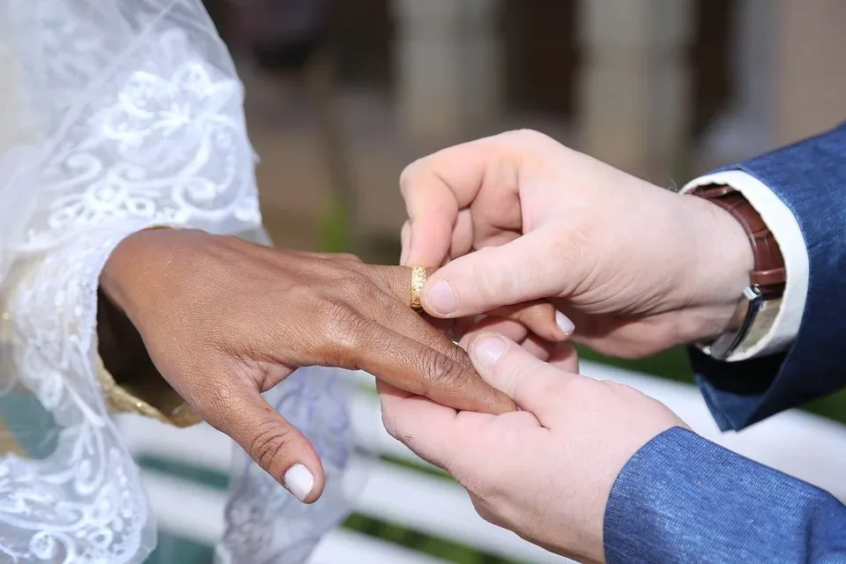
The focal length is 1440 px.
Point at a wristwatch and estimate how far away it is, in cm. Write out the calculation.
Position in the image: (759, 276)
Opposite edges: (738, 191), (753, 341)
Apparent size = sqrt((753 - 738)**2 + (341 - 191)**2) = 151 px
Actual size ~ 6.3 cm
Depth = focal length * actual size / apparent size = 1440 * 6.3 / 151 = 60.1 cm
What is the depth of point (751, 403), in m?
0.631
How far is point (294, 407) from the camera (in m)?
0.610
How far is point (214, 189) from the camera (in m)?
0.600
